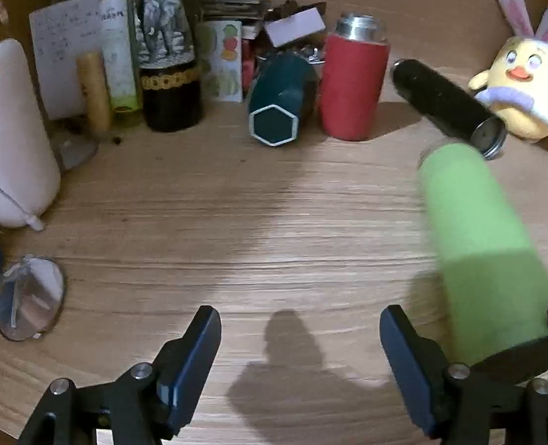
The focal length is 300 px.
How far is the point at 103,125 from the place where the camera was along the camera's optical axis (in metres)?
0.306

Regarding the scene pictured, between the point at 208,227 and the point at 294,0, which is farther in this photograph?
the point at 294,0

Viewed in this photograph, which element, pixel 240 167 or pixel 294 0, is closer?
pixel 240 167

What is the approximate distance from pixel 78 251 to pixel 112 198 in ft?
0.191

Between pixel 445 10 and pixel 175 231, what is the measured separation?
0.507 metres

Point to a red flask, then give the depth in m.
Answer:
(353, 78), 0.248 m

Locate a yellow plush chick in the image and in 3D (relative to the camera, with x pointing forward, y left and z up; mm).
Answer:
(530,78), at (286, -371, 222)

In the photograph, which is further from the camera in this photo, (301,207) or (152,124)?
(152,124)

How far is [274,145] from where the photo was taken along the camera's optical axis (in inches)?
10.98

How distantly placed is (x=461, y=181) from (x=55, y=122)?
0.455 m

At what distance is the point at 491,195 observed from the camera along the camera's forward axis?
0.520 ft

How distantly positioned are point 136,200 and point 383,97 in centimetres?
36.6

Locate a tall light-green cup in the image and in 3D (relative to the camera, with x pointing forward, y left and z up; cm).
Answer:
(483, 251), at (13.1, -11.0, -1.5)

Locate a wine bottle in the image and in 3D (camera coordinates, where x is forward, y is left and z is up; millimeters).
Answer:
(165,29), at (225, 104, 177)

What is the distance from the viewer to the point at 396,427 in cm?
11.3

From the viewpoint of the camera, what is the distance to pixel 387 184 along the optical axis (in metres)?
0.249

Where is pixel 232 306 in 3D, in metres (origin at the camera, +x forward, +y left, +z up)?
(0.165, 0.024, -0.047)

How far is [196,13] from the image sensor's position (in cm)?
23.4

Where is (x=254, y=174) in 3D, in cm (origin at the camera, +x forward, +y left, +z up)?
(25.3, 1.6, 4.0)

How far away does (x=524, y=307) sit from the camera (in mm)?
98

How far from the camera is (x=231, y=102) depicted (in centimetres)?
36.3
